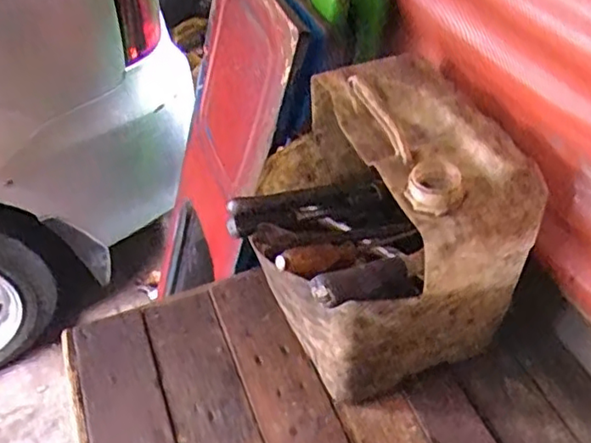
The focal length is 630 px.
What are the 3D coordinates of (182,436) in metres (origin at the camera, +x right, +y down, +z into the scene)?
(-0.134, 0.257, 0.755)

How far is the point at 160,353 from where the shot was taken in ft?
2.746

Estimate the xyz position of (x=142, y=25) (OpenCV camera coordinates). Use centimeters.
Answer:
(-34.0, -43.4, 140.1)

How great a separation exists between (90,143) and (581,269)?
1062mm

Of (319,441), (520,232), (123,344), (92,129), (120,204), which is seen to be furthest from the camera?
(120,204)

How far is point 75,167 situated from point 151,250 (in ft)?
1.194

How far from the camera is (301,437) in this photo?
75.1 centimetres

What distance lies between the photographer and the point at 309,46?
31.56 inches

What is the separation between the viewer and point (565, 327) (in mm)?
832

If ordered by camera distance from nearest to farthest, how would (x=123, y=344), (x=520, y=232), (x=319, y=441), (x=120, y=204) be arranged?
(x=520, y=232), (x=319, y=441), (x=123, y=344), (x=120, y=204)

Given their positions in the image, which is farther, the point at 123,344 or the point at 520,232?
the point at 123,344

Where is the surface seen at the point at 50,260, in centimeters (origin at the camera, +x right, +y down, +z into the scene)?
(-58.6, 9.5, 151.4)

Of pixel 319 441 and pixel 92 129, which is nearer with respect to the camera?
pixel 319 441

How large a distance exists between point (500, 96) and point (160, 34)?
33.13 inches

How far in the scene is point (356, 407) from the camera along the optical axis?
0.774 m

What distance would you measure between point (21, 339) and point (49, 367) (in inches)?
4.10

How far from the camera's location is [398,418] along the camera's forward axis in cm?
77.3

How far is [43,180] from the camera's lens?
53.79 inches

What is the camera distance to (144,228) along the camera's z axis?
1.612 metres

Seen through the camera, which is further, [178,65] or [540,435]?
[178,65]

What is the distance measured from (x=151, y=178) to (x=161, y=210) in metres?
0.097

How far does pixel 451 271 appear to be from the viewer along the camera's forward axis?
0.647m

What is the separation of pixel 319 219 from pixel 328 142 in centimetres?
12.2
